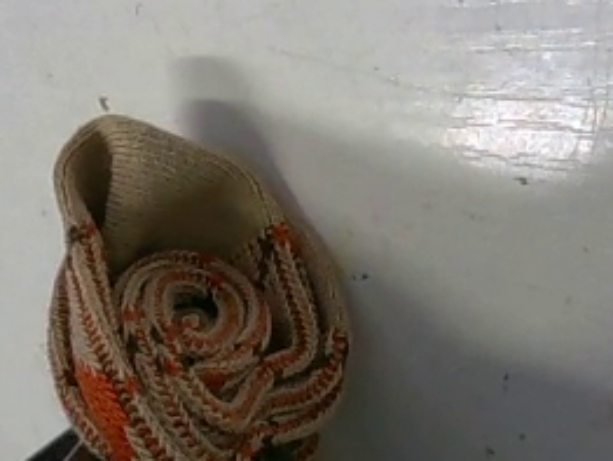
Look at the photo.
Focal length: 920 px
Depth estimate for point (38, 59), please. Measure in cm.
Its depth is about 17.6 cm.
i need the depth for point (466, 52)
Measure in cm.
Roughly 11.3 cm.
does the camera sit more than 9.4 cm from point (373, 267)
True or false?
True.
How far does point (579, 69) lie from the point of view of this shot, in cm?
That's 10.4 cm.
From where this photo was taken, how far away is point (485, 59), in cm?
Estimated at 11.2 cm.
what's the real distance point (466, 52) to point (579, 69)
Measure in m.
It's about 0.014 m.
